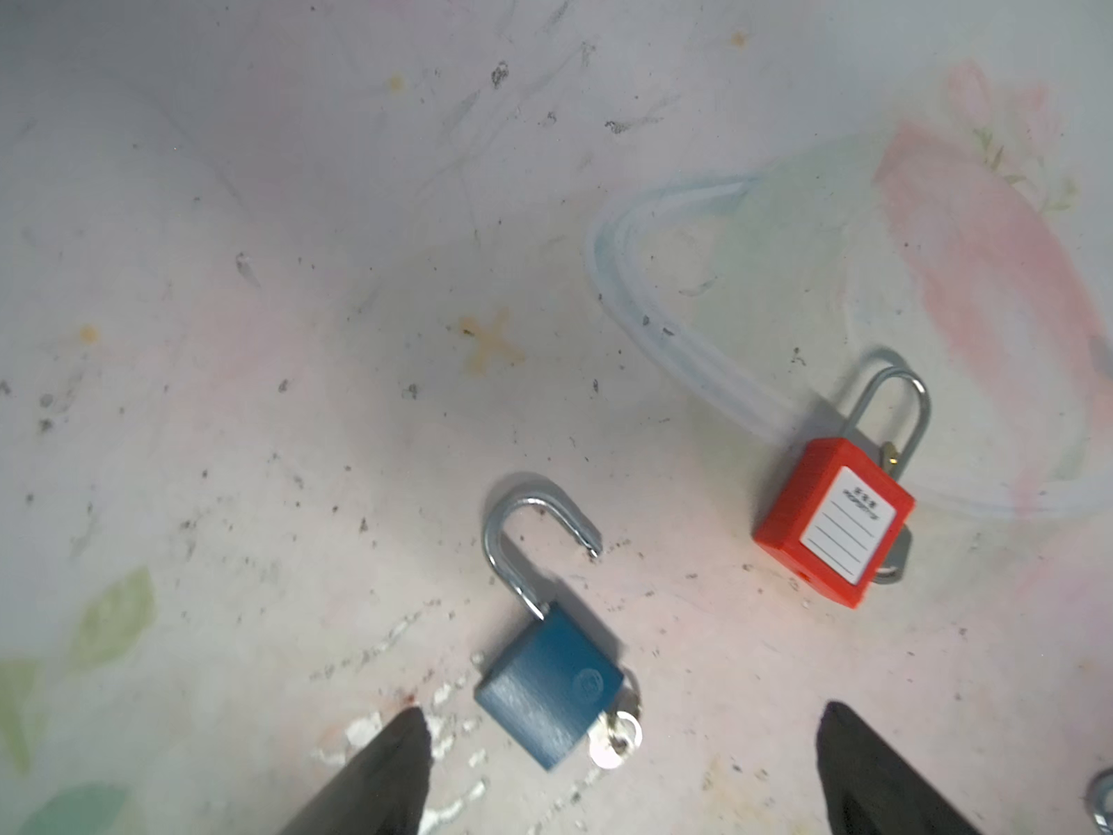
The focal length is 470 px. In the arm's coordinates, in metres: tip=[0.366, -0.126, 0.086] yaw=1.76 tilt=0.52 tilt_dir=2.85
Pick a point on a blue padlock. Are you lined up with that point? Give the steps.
Blue padlock: pixel (550, 682)
Spot straight below the gripper: (565, 618)
Offset right in the picture ≈ -0.006 m
Offset up in the picture ≈ -0.018 m
Picture right, in the arm's axes = (cos(yaw), sin(yaw)) = (cos(1.76), sin(1.76)) = (-0.188, 0.982)
Picture up, in the arm's axes = (-sin(yaw), cos(yaw)) = (-0.982, -0.188)
Move = offset right * picture right + offset up * picture up = -0.006 * (-0.188, 0.982) + (-0.018) * (-0.982, -0.188) = (0.019, -0.003) m
Target = tip + move = (0.366, -0.126) + (0.019, -0.003) = (0.385, -0.129) m
Distance to move = sqrt(0.019^2 + (-0.003)^2) = 0.019 m
Lined up (within 0.02 m)? 0.019 < 0.02, so yes
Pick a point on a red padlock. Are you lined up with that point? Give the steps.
Red padlock: pixel (828, 529)
Spot straight below the gripper: (565, 618)
Offset right in the picture ≈ 0.091 m
Offset up in the picture ≈ 0.025 m
Picture right, in the arm's axes = (cos(yaw), sin(yaw)) = (cos(1.76), sin(1.76)) = (-0.188, 0.982)
Picture up, in the arm's axes = (-sin(yaw), cos(yaw)) = (-0.982, -0.188)
Move = offset right * picture right + offset up * picture up = 0.091 * (-0.188, 0.982) + 0.025 * (-0.982, -0.188) = (-0.042, 0.085) m
Target = tip + move = (0.366, -0.126) + (-0.042, 0.085) = (0.324, -0.041) m
Distance to move = sqrt((-0.042)^2 + 0.085^2) = 0.095 m
Lined up (within 0.02 m)? 0.095 >= 0.02, so no
